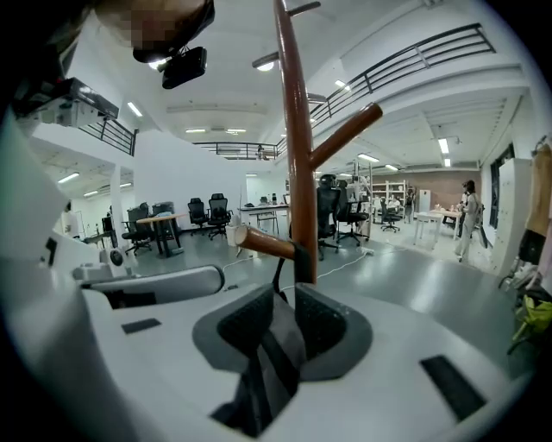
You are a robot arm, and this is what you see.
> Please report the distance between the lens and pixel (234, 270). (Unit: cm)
160.5 cm
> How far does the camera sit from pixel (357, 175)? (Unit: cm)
240.5 cm
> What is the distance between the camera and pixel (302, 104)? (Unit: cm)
12.7 cm
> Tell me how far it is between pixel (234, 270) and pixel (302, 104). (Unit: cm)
180.0 cm
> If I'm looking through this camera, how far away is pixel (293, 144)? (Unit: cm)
13.9 cm
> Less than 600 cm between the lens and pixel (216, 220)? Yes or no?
yes
